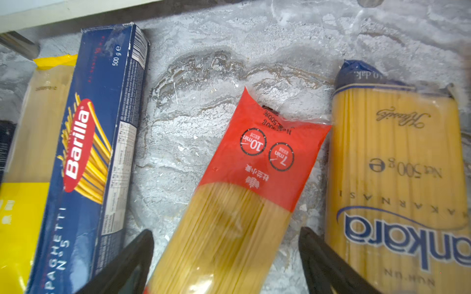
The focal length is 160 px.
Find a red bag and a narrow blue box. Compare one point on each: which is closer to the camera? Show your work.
Red bag: at (265, 152), depth ≈ 12.9 cm
Narrow blue box: at (84, 152), depth ≈ 15.0 cm
Comparison: 12.9 < 15.0
Closer to the camera: red bag
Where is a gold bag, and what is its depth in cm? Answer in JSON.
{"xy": [397, 178], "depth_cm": 11.6}
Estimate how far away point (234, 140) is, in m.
0.137
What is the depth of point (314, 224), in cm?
14.1
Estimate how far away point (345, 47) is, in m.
0.167
